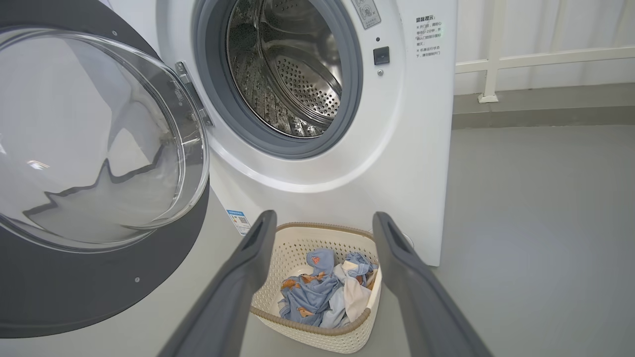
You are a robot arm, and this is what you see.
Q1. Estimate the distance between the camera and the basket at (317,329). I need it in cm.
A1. 36.1 centimetres

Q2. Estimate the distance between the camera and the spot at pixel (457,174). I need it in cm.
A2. 80.8 centimetres

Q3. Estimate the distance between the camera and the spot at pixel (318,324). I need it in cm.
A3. 44.9 centimetres

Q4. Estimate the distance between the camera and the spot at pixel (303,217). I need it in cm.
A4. 59.8 centimetres

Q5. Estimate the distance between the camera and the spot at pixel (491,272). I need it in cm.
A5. 51.0 centimetres

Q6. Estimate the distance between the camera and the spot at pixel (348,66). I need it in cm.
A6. 35.9 centimetres

